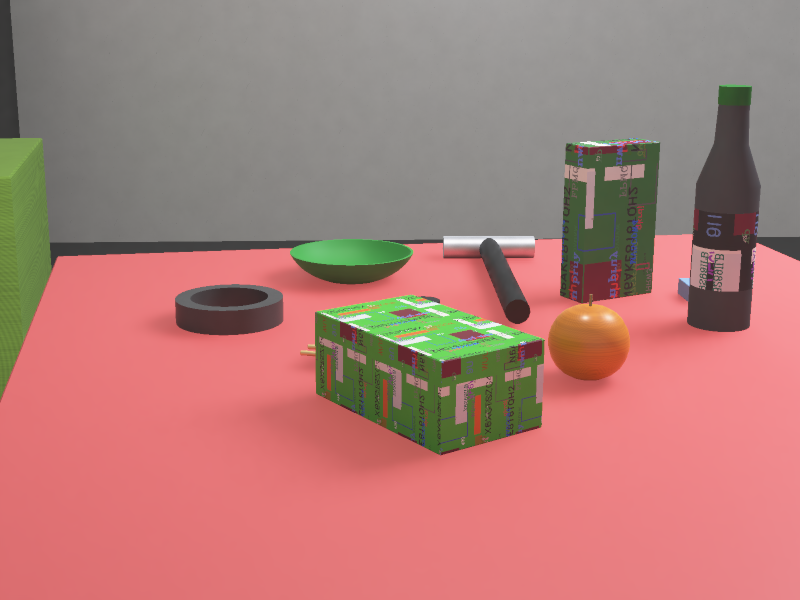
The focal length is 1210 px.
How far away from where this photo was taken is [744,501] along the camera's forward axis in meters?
0.78

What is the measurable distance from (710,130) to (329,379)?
394.1 centimetres

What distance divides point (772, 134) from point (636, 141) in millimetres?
3611

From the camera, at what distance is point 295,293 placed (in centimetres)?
129.6

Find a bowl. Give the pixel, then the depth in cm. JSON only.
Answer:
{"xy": [351, 256], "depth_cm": 141.6}

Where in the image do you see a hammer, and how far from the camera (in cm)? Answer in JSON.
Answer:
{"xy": [497, 266], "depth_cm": 131.7}

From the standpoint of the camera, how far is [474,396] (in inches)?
33.68

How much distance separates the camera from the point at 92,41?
14.461 ft

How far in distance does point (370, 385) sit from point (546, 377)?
184 millimetres

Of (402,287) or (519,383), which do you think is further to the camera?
(402,287)

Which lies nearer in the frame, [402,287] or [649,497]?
[649,497]

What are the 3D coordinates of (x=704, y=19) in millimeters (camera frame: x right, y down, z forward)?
(1141, -1051, 4518)

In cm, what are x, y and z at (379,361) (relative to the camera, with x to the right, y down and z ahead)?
(-1.5, 4.6, 89.3)

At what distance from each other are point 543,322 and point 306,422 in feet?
1.17

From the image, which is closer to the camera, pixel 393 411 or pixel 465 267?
pixel 393 411

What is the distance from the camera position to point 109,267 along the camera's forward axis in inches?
55.62

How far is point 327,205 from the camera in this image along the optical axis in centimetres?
461.0

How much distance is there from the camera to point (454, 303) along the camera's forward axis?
4.128 ft

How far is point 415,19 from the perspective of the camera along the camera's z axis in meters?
4.46
